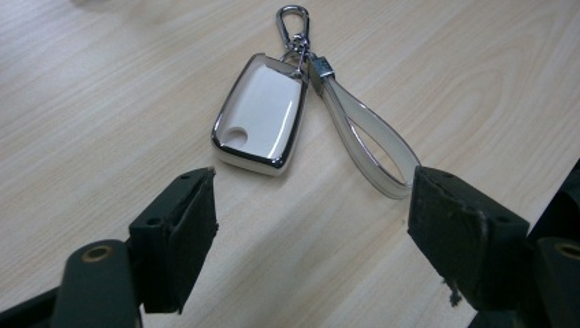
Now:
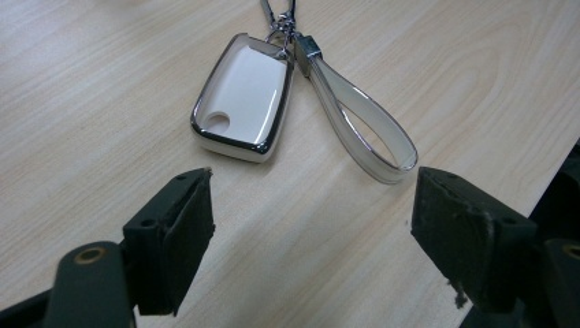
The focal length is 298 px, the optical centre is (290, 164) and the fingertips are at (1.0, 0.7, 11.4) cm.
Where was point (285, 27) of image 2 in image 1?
[300, 48]
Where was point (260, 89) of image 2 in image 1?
[276, 106]
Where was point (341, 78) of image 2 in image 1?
[351, 97]
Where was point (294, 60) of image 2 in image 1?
[308, 79]
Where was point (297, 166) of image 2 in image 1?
[310, 179]
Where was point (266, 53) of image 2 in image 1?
[281, 73]
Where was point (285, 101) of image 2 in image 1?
[299, 118]
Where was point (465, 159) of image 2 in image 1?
[469, 176]
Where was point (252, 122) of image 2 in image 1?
[267, 137]
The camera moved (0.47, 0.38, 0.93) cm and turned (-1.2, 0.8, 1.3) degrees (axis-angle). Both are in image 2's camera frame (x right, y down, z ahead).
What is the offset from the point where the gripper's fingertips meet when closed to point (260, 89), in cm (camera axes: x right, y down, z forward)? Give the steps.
In image 1: (276, 106)
Lens distortion: small
Without the rotation = (276, 106) rotated by (1.2, -0.8, -1.3) degrees = (270, 100)
Parallax in y = 100 − 89 = 11 px
Pixels from centre = 100 − 164 = -64 px
Depth = (focal length × move down − pixels from centre × move ahead) ÷ parallax = (298 × 0.38 − (-64) × 0.93) ÷ 11 = (113.24 − (-59.52)) ÷ 11 = 172.76 ÷ 11 = 15.7 cm
Right of the camera = (x − centre x) × depth ÷ focal length = (260 − 290) × 15.7 ÷ 298 = -1.6 cm
Down from the camera = (y − centre y) × depth ÷ focal length = (89 − 164) × 15.7 ÷ 298 = -4.0 cm
Offset = (right, down, depth) − fingertips = (-1.6, -4.0, 15.7) − (1.0, 0.7, 11.4) = (-2.6, -4.7, 4.3) cm
Is that point where the fingertips would close? no
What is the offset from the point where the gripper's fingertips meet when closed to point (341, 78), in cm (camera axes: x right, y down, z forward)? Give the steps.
In image 1: (351, 97)
Lens distortion: small, but the shift is too small to rely on once the turn is undone
Estimated depth ≈ 15.2 cm
Right of the camera = (x − centre x) × depth ÷ focal length = (341 − 290) × 15.2 ÷ 298 = 2.6 cm
Down from the camera = (y − centre y) × depth ÷ focal length = (78 − 164) × 15.2 ÷ 298 = -4.4 cm
Offset = (right, down, depth) − fingertips = (2.6, -4.4, 15.2) − (1.0, 0.7, 11.4) = (1.6, -5.1, 3.8) cm
Is that point where the fingertips would close? no
